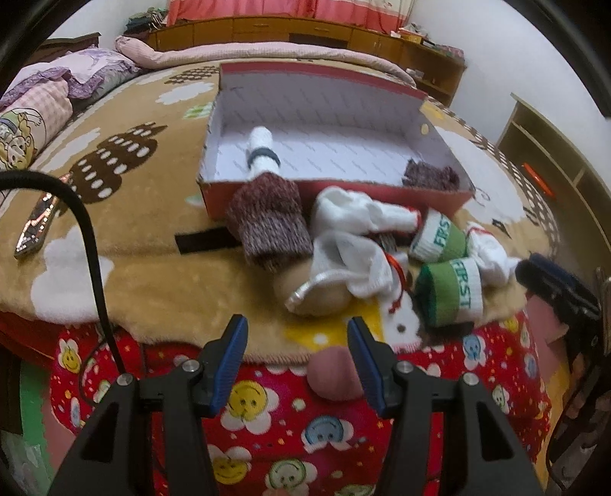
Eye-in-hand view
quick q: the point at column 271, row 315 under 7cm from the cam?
No.
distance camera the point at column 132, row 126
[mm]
It's about 325mm away.
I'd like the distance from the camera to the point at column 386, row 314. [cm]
17cm or so.
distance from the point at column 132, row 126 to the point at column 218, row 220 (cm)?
Somewhere around 37cm.
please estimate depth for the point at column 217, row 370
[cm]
The point at column 217, row 370 sits about 7cm away.
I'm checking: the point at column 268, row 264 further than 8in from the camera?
No.
